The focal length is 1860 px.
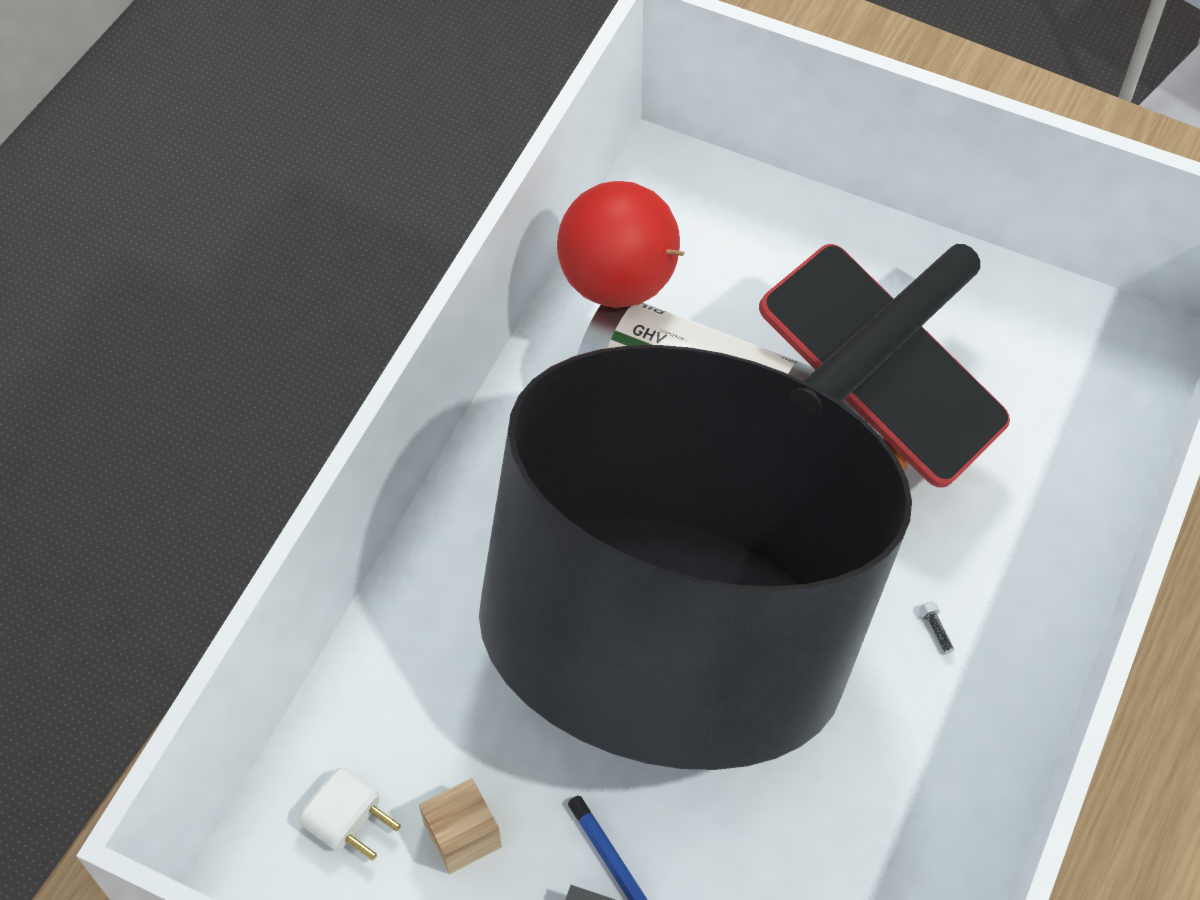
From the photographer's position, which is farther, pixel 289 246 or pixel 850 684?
pixel 289 246

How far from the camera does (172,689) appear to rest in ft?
6.528

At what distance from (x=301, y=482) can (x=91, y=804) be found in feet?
1.398

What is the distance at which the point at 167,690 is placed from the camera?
198.9 cm

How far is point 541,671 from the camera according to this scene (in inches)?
34.98

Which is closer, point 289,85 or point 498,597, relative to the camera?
point 498,597

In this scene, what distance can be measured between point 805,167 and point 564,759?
0.418m

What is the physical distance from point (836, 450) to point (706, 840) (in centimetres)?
21.3

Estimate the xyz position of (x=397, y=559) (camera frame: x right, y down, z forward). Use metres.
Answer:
(-0.113, 0.061, 1.041)

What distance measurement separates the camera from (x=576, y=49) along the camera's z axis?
245.5cm

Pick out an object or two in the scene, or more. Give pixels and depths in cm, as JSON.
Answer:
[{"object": "plug", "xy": [343, 811], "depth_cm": 94.8}, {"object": "phone", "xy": [905, 384], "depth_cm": 102.6}]

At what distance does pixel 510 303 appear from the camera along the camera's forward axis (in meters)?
1.093

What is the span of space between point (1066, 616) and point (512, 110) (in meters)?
1.525

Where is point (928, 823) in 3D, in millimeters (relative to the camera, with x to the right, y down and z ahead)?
(170, 193, 960)

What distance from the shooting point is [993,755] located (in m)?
0.979

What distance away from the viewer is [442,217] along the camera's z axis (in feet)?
7.590

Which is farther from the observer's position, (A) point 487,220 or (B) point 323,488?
(A) point 487,220

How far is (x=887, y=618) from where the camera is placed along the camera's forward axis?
1.020 metres
